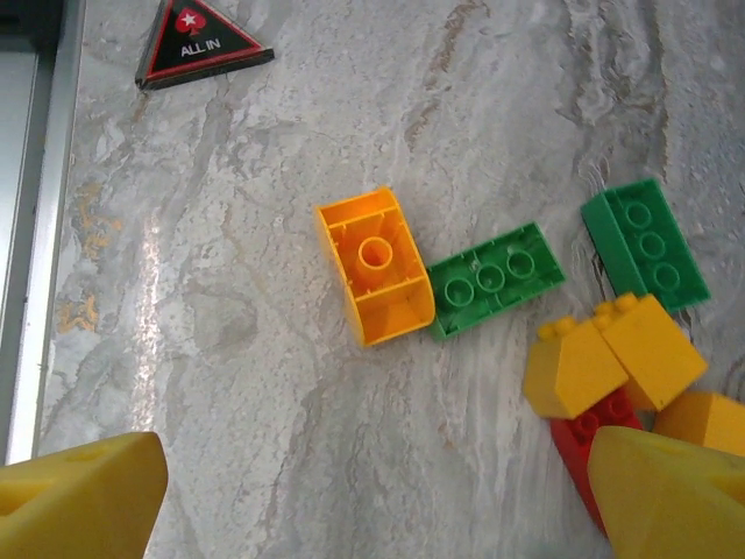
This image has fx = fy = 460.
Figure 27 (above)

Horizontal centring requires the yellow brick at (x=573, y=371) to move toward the left.
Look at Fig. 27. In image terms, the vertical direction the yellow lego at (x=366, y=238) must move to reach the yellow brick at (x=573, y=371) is down.
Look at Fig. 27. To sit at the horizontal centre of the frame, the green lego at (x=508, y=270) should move left.
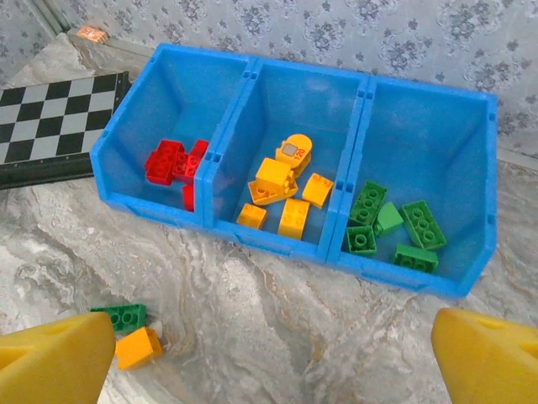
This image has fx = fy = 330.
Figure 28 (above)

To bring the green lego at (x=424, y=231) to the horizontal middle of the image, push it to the left.
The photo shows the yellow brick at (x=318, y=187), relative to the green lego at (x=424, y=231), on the left.
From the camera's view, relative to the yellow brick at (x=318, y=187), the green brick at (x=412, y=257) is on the right.
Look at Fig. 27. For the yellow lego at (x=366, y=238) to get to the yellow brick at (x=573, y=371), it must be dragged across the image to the right.
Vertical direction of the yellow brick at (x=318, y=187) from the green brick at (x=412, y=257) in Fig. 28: up
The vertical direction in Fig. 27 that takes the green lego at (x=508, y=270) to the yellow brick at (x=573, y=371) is down.
